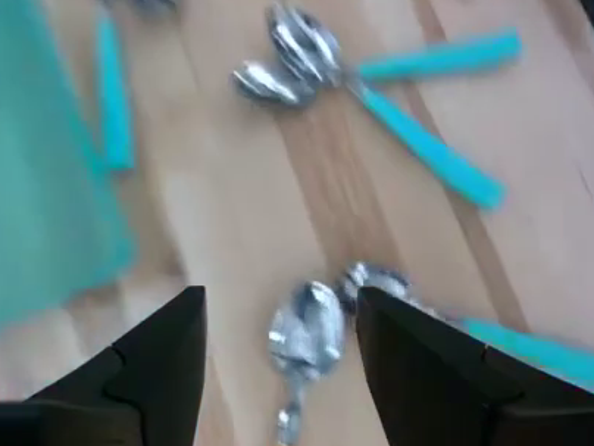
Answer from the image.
(1) What depth would a depth sensor at the camera report for pixel (365,399)?
(A) 0.495 m
(B) 0.297 m
Solution: (B)
(2) Who's closer to the camera, pixel (160,323) or pixel (319,368)?
(A) pixel (160,323)
(B) pixel (319,368)
Solution: (A)
(3) dist pixel (365,399) to pixel (13,273)?
(A) 0.456 m
(B) 0.238 m
(C) 0.124 m
(D) 0.874 m
Solution: (B)
